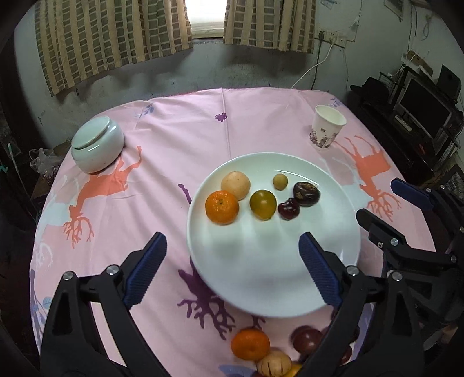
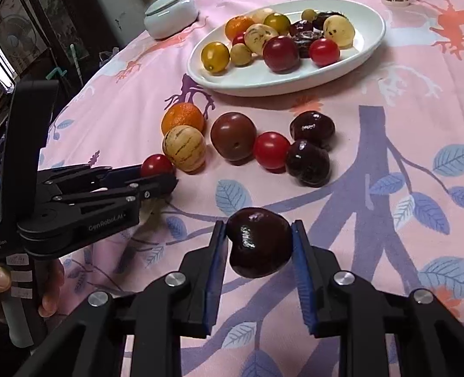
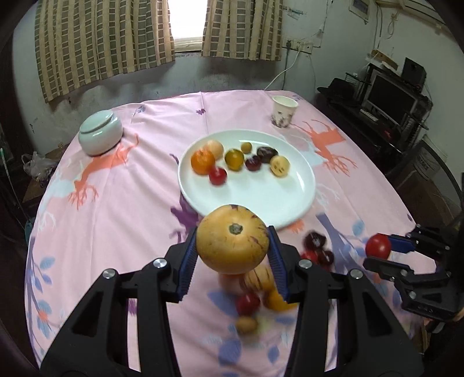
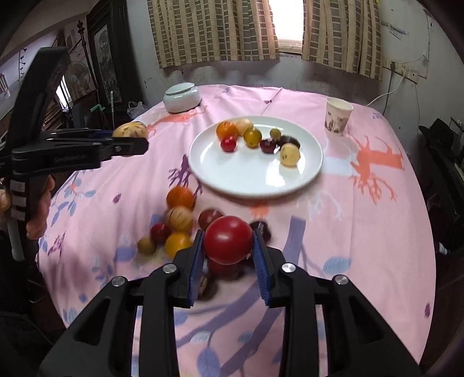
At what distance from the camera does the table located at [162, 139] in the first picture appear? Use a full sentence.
The camera depth at the table located at [162, 139] in the first picture is 0.365 m.
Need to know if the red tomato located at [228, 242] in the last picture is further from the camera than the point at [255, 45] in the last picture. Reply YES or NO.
NO.
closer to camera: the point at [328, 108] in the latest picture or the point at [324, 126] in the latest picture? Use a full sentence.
Between the point at [328, 108] in the latest picture and the point at [324, 126] in the latest picture, the one more in the foreground is the point at [328, 108] in the latest picture.
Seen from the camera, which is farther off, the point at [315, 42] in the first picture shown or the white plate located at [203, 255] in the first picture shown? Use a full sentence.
Measured from the camera, the farther of the point at [315, 42] in the first picture shown and the white plate located at [203, 255] in the first picture shown is the point at [315, 42] in the first picture shown.
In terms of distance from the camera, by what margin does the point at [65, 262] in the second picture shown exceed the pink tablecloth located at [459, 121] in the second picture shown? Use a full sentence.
The additional distance from the camera to the point at [65, 262] in the second picture shown, beyond the pink tablecloth located at [459, 121] in the second picture shown, is 0.086 m.
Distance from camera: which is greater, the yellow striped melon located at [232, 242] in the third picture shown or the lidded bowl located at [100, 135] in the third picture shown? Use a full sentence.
Measured from the camera, the farther of the yellow striped melon located at [232, 242] in the third picture shown and the lidded bowl located at [100, 135] in the third picture shown is the lidded bowl.
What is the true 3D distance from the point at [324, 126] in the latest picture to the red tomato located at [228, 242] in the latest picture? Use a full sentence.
The point at [324, 126] in the latest picture and the red tomato located at [228, 242] in the latest picture are 0.444 m apart.
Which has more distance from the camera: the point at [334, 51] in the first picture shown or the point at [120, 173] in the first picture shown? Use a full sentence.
Of the point at [120, 173] in the first picture shown and the point at [334, 51] in the first picture shown, the one with the larger depth is the point at [334, 51] in the first picture shown.
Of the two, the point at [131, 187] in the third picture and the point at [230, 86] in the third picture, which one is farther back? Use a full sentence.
Of the pair the point at [131, 187] in the third picture and the point at [230, 86] in the third picture, the one farther out is the point at [230, 86] in the third picture.
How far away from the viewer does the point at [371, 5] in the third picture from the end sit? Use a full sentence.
The point at [371, 5] in the third picture from the end lies at roughly 0.314 m from the camera.
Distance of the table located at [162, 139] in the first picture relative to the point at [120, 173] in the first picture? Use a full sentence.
As the crow flies, the point at [120, 173] in the first picture to the table located at [162, 139] in the first picture is 0.119 m.
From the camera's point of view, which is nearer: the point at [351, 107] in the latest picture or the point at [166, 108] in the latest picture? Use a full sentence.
Of the point at [166, 108] in the latest picture and the point at [351, 107] in the latest picture, the one nearer the lens is the point at [351, 107] in the latest picture.
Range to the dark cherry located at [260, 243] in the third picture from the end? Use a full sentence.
Relative to the camera, the dark cherry located at [260, 243] in the third picture from the end sits at a depth of 0.110 m.
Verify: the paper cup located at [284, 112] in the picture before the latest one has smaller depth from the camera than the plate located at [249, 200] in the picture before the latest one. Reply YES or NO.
NO.
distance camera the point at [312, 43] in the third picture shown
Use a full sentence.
The point at [312, 43] in the third picture shown is at a depth of 0.874 m.
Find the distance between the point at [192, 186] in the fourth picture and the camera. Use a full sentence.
The z-distance from the camera to the point at [192, 186] in the fourth picture is 0.309 m.
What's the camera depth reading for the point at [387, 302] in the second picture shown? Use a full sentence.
The estimated depth of the point at [387, 302] in the second picture shown from the camera is 0.068 m.
